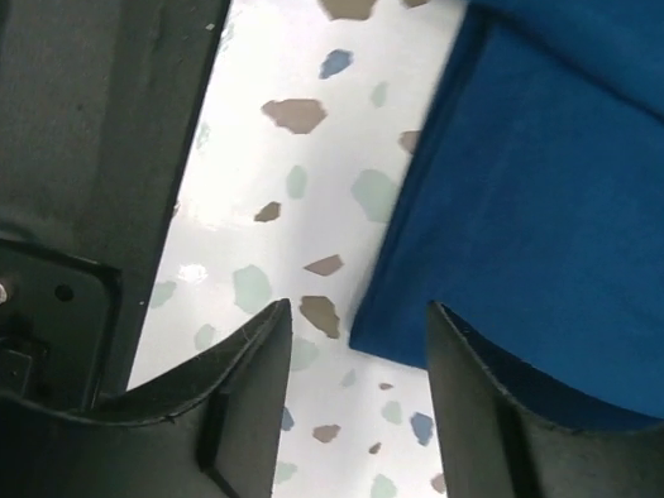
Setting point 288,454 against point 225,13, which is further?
point 288,454

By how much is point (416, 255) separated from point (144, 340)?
0.108 meters

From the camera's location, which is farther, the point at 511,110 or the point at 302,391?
the point at 302,391

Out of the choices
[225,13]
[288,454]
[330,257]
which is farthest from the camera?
[288,454]

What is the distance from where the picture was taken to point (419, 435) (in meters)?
0.205

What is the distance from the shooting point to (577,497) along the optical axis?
0.051 metres

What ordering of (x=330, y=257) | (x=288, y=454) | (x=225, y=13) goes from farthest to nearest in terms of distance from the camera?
(x=288, y=454) → (x=330, y=257) → (x=225, y=13)

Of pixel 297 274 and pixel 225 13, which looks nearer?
pixel 225 13

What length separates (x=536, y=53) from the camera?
164 mm

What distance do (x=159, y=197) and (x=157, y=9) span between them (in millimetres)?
61

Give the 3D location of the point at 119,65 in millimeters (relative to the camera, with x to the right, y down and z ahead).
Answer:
(-69, -60, 165)

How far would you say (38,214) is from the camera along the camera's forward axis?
0.177m

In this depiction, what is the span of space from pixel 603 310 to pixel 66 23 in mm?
214

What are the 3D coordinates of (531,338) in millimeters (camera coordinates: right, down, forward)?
(78, 35, 190)

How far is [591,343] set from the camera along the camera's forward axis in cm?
19.0

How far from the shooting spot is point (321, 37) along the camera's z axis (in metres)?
0.166

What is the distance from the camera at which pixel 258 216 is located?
0.594 ft

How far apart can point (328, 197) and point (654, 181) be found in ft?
0.391

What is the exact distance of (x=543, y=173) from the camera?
17.4 centimetres

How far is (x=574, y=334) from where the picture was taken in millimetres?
189

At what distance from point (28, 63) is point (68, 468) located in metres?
0.160

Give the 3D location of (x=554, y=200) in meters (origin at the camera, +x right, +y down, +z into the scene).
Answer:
(0.081, -0.018, 0.176)

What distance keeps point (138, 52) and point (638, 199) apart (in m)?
0.181
